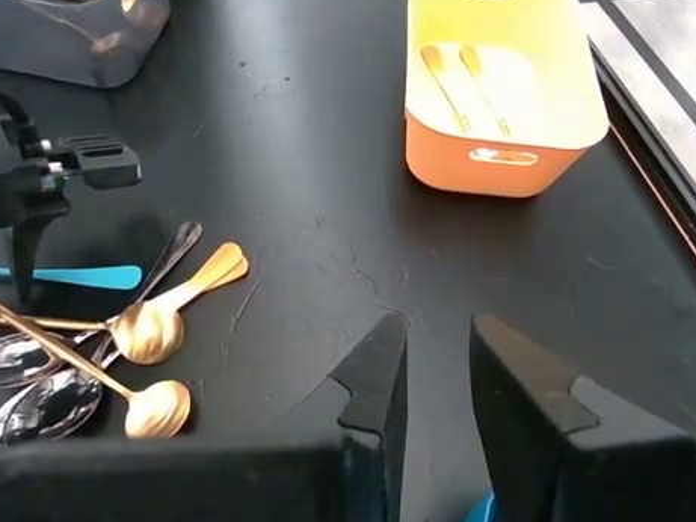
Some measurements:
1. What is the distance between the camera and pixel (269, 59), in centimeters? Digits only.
48.0
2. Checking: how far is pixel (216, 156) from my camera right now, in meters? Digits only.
0.418
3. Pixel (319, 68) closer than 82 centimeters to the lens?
yep
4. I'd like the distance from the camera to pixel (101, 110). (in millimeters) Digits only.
437
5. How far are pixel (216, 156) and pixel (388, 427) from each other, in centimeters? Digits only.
38.2
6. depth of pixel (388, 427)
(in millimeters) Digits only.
71
